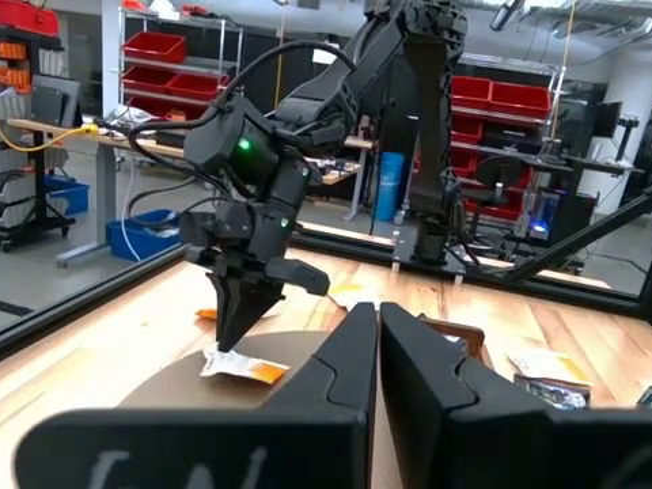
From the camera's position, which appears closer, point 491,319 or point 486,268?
point 491,319

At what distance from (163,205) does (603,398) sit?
3.482m

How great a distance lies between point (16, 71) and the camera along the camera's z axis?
2.449 meters

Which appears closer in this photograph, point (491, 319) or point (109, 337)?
point (109, 337)

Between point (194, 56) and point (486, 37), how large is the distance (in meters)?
3.067

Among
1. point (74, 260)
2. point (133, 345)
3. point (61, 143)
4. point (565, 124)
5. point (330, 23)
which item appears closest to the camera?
point (133, 345)

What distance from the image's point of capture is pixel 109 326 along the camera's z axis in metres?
0.455

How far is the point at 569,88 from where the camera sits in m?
4.114

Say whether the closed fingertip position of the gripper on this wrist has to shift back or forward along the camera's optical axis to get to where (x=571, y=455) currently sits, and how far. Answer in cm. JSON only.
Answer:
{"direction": "back", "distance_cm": 7.4}

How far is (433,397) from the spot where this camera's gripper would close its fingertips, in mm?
46

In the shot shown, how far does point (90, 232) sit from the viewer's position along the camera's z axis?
3010 millimetres

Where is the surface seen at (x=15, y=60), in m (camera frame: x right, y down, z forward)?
(-1.729, -1.025, 2.487)

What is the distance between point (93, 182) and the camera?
134.58 inches

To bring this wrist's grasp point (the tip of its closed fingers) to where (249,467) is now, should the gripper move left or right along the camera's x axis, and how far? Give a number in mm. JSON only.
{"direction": "left", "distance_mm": 20}

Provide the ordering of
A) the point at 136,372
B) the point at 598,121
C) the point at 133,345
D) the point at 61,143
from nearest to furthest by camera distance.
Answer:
the point at 136,372, the point at 133,345, the point at 61,143, the point at 598,121

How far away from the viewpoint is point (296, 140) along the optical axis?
1.424ft

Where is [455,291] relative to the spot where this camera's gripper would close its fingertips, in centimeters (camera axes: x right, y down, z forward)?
(19.3, 5.5, 58.4)

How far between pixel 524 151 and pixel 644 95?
1.425m

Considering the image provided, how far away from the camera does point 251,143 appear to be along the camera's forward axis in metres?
0.407

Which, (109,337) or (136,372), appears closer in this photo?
(136,372)

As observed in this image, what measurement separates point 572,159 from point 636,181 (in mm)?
863

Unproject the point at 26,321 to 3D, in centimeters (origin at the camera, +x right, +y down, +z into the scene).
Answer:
(-28.1, 7.2, 41.7)

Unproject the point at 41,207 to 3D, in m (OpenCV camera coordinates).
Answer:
(-1.729, -0.227, 2.707)

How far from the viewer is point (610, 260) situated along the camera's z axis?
342.5 cm

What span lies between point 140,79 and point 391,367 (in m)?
5.157

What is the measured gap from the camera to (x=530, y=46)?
4.361 metres

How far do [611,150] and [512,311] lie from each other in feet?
12.026
